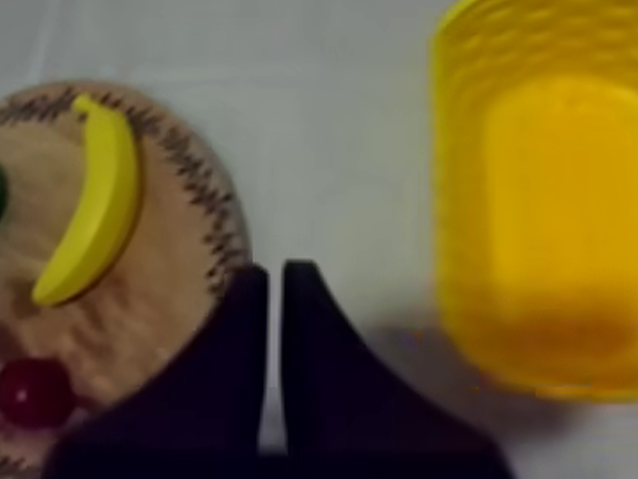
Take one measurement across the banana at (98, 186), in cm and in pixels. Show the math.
Real size ≈ 12.1 cm
Endpoints: (76, 292), (115, 111)
Apparent size = √((115 − 76)² + (292 − 111)²) = 185 px
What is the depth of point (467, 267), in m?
0.367
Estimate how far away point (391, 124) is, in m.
0.438
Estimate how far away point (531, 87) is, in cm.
42.3
